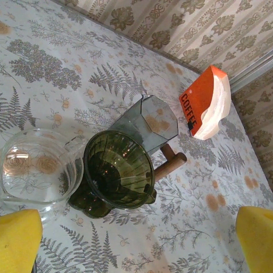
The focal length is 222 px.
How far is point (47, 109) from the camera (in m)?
0.351
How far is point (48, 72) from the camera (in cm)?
38.5
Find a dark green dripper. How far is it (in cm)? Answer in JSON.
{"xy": [118, 171], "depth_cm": 33.1}
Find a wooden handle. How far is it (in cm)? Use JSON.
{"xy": [169, 165], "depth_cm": 35.6}
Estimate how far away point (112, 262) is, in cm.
30.1
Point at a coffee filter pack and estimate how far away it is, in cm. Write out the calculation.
Position in the image: (206, 102)
Edge pixels: (187, 125), (228, 83)
Apparent span = √((228 - 187)² + (125 - 83)²) = 59 px
Physical span ≈ 14.0 cm
Distance = focal length · physical span / apparent span = 222 · 14.0 / 59 = 52.7 cm
